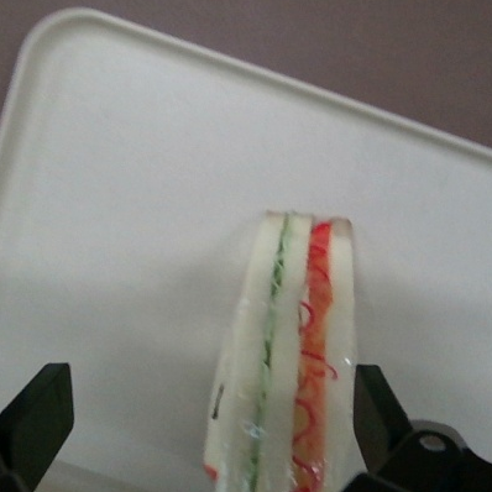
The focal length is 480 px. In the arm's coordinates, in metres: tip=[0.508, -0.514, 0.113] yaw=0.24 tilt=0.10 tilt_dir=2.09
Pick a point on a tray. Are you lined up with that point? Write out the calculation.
Tray: at (146, 148)
Where the gripper would land: (229, 322)
Offset right in the image ≈ -0.046 m
Offset up in the image ≈ 0.083 m
Image right, in the arm's axes = (cos(yaw), sin(yaw)) = (cos(0.24), sin(0.24)) = (0.971, 0.238)
Image up, in the arm's axes = (-sin(yaw), cos(yaw)) = (-0.238, 0.971)
Move = offset right × image right + offset up × image up = -0.046 × (0.971, 0.238) + 0.083 × (-0.238, 0.971) = (-0.064, 0.070) m
Goal = tip + move = (0.508, -0.514) + (-0.064, 0.070) = (0.444, -0.444) m
Length of the move = √((-0.064)² + 0.070²) = 0.095 m
Lined up (within 0.02 m)? 0.095 ≥ 0.02, so no
